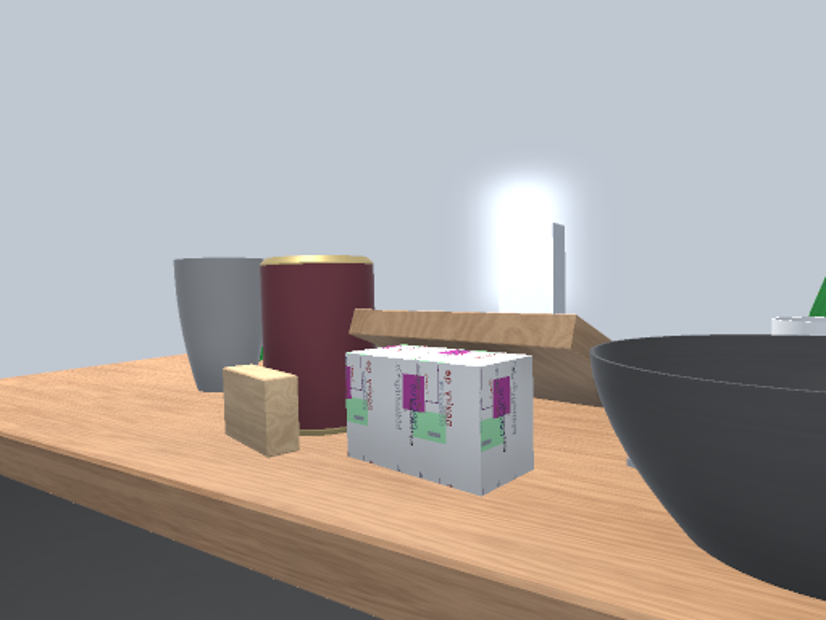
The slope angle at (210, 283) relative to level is 87°.
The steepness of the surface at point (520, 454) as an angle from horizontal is 90°.
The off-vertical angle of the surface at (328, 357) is 0°.
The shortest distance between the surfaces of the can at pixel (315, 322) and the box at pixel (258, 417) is 4 mm.
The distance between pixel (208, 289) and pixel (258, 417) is 200 mm.
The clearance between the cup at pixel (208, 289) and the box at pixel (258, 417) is 133 mm.
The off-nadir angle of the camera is 87°.
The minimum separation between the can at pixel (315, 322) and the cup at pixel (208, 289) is 100 mm.
